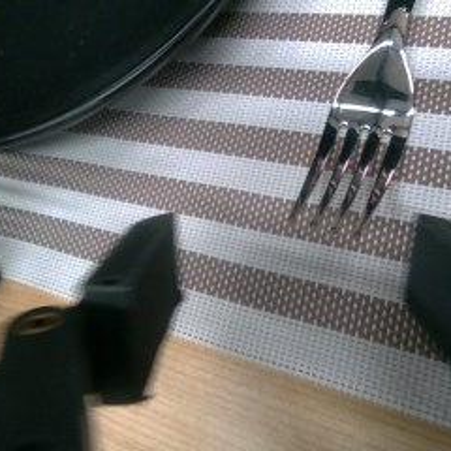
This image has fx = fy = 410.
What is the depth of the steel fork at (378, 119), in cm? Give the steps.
Actual span ≈ 2.5 cm
Endpoints: (332, 102), (408, 131)
Apparent span = √((408 − 332)² + (131 − 102)²) = 81 px
Distance from the camera = focal length × actual span ÷ apparent span = 410 × 2.5 ÷ 81 = 12.7 cm
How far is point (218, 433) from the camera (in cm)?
11.3
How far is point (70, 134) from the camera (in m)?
0.158
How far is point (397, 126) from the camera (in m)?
0.120
